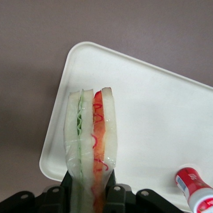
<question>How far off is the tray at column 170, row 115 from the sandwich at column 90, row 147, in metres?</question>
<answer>0.236 m</answer>
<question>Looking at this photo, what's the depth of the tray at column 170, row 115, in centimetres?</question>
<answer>32.6 cm</answer>
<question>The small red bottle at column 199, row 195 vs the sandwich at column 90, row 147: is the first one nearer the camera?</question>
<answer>No</answer>
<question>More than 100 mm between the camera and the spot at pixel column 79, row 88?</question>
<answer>Yes</answer>
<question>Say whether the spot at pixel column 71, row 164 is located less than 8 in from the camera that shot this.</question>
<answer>Yes</answer>
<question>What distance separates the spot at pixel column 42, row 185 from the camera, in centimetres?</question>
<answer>35.3 cm</answer>
